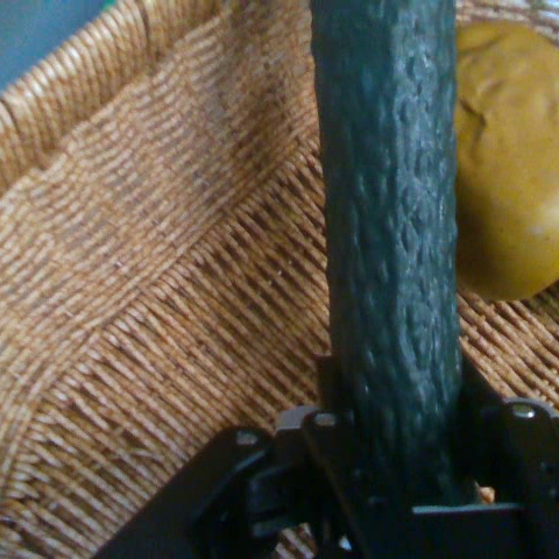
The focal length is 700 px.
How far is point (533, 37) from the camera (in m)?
0.220
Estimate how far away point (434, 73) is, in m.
0.150
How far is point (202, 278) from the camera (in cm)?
23.9
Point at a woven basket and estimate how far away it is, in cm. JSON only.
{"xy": [127, 292], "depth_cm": 23.1}
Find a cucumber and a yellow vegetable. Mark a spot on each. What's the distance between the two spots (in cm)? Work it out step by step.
Cucumber: at (389, 232), depth ≈ 15.0 cm
Yellow vegetable: at (523, 163), depth ≈ 20.1 cm
Difference in the image plane ≈ 5.2 cm
Depth difference = 20.1 − 15.0 = 5.1 cm
Straight-line distance = √(difference in the image plane² + depth difference²) = √(5.2² + 5.1²) = 7.3 cm
